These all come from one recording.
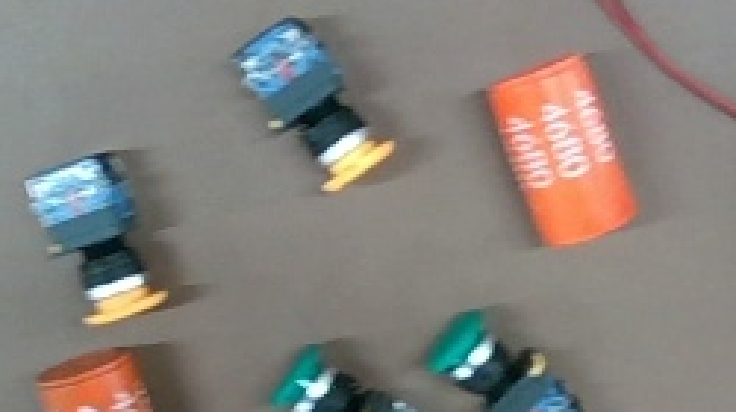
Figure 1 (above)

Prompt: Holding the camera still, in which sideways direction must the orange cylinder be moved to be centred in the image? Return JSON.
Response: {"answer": "left"}

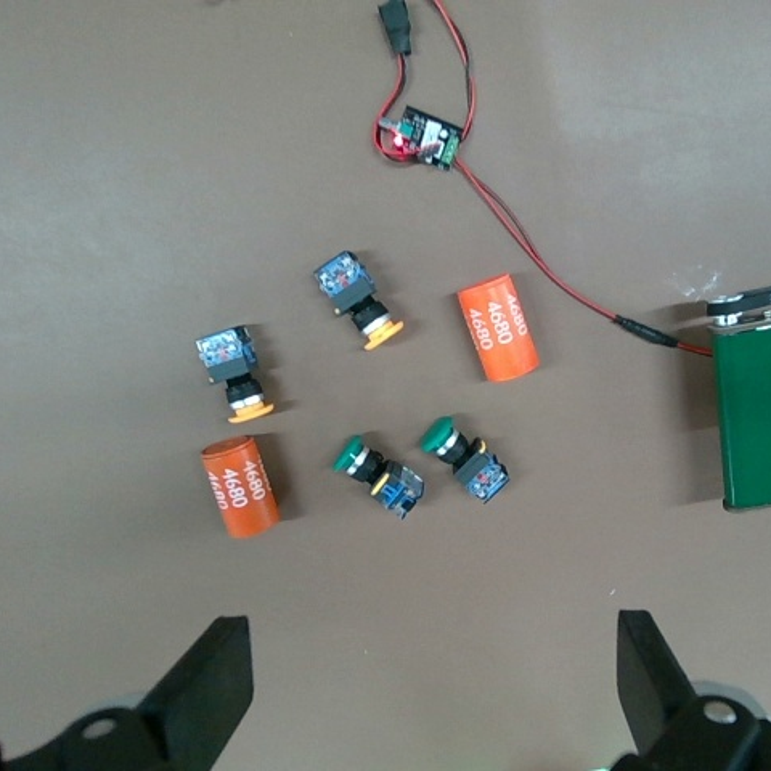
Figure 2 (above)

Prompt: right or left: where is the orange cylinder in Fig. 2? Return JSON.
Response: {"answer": "left"}

